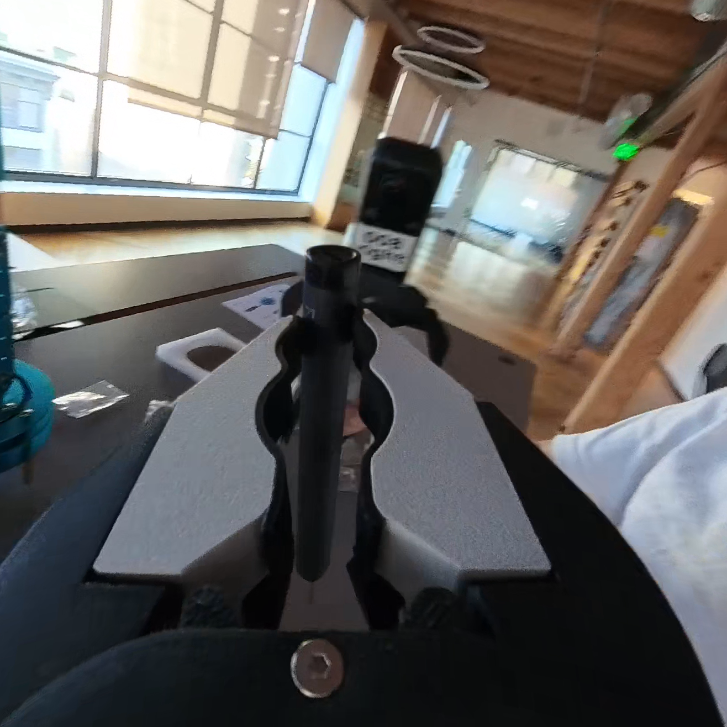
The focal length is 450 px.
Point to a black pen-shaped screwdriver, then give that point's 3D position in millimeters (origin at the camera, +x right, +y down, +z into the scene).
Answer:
(320, 430), at (-15, 22, 150)

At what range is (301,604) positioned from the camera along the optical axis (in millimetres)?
347

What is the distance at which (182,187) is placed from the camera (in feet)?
15.554

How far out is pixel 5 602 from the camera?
0.188 ft

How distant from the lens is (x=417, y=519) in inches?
2.83

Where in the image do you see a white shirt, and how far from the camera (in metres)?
(719, 544), 0.283 metres

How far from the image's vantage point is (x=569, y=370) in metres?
4.720

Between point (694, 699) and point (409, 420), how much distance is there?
54 millimetres

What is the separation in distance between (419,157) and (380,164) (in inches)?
0.84

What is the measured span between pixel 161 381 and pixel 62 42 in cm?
400.7

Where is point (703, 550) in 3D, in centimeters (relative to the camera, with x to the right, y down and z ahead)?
(20.3, 11.2, 28.8)

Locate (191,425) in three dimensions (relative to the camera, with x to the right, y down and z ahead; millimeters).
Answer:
(-35, 12, 88)

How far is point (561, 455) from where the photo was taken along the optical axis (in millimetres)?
423

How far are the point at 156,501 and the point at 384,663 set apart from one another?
0.143ft

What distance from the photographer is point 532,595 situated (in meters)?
0.063

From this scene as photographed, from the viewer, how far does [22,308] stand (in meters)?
0.536

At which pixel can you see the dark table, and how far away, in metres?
(99,338), 0.554 metres
